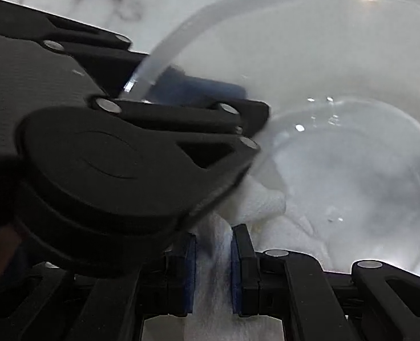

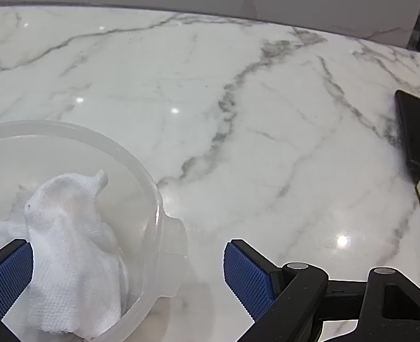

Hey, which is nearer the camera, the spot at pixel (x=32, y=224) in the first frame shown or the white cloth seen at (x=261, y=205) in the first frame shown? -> The spot at pixel (x=32, y=224) in the first frame shown
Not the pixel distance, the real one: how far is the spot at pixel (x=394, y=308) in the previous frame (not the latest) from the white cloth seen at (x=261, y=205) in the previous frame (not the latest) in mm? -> 74mm
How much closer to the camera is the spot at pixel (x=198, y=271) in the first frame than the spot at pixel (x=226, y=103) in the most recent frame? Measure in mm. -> 267mm
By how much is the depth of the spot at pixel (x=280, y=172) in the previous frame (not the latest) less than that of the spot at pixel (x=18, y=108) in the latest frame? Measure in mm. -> 141mm
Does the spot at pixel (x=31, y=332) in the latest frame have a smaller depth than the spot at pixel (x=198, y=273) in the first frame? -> No
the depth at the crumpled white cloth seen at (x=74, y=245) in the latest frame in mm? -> 187mm
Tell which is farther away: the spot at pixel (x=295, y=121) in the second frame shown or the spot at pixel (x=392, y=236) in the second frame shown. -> The spot at pixel (x=295, y=121) in the second frame shown
